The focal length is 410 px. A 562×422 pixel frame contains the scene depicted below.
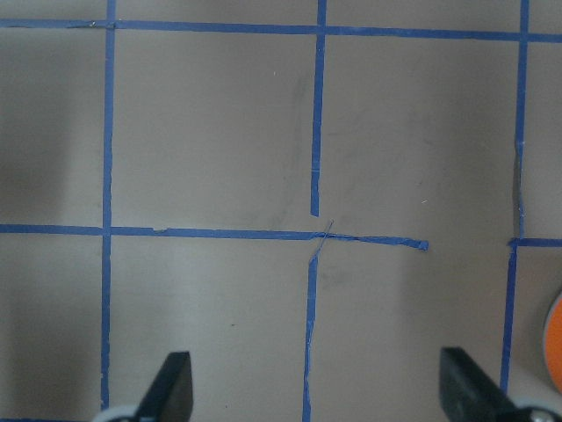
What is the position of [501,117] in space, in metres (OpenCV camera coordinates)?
(0.256, -0.111, 0.475)

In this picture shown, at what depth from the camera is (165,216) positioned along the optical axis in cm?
48.0

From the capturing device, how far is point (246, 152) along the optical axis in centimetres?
47.6

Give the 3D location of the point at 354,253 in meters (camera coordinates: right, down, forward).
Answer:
(0.086, 0.049, 0.483)

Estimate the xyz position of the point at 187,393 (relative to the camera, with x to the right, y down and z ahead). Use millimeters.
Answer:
(-33, 62, 141)

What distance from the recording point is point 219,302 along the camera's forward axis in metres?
0.486

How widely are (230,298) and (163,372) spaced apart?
1.186 ft

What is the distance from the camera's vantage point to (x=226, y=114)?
474mm

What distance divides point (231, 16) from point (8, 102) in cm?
27.8

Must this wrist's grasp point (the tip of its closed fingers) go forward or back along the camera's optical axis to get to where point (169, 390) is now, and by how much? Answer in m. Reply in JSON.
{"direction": "back", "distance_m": 0.041}

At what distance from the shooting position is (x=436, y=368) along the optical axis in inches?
19.33

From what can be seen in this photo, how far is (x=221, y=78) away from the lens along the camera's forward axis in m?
0.471

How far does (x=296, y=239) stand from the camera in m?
0.482

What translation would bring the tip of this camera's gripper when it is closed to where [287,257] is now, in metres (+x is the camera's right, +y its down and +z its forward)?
(-0.006, -0.005, 0.323)

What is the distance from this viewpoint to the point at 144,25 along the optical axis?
468mm

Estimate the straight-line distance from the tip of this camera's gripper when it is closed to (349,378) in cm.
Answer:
36.7

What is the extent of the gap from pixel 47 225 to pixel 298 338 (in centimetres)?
32.5

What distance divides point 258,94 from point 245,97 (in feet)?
0.051

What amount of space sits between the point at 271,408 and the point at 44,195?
37.1cm

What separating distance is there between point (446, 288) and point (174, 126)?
0.374 meters

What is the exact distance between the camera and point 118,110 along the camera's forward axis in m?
0.473

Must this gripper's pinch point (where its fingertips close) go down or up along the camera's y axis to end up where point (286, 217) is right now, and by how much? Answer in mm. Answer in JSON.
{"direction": "up", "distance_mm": 52}
